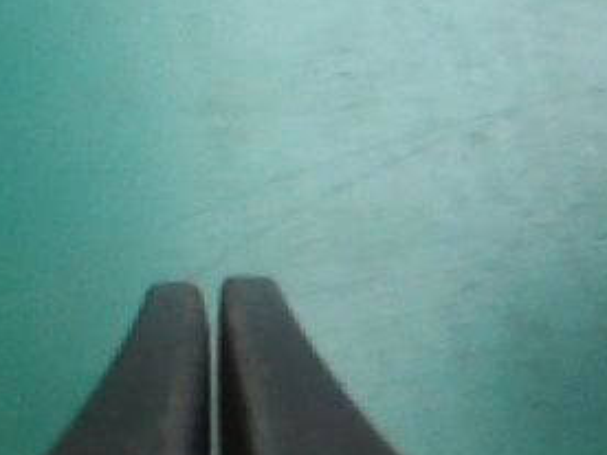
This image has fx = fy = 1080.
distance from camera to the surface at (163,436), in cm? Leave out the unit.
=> 8.7
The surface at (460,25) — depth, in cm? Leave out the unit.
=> 33.7
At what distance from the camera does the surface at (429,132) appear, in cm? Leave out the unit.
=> 32.6
